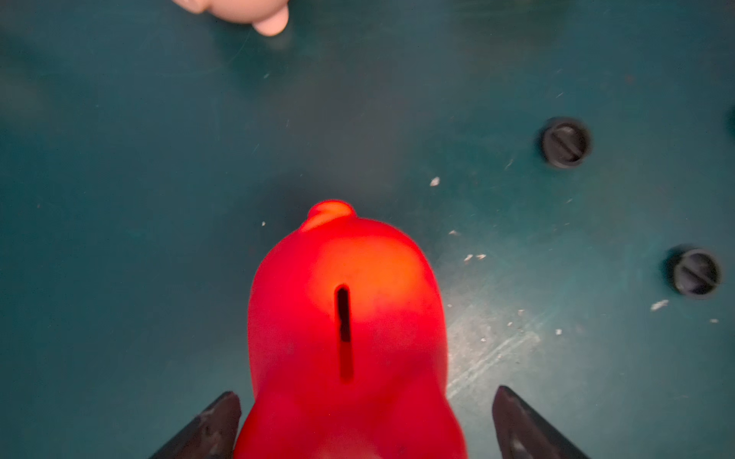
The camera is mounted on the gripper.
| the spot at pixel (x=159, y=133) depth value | 0.19m |
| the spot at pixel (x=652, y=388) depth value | 0.19m |
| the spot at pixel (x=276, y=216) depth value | 0.19m |
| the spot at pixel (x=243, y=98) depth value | 0.20m |
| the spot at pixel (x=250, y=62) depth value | 0.20m |
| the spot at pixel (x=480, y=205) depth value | 0.19m |
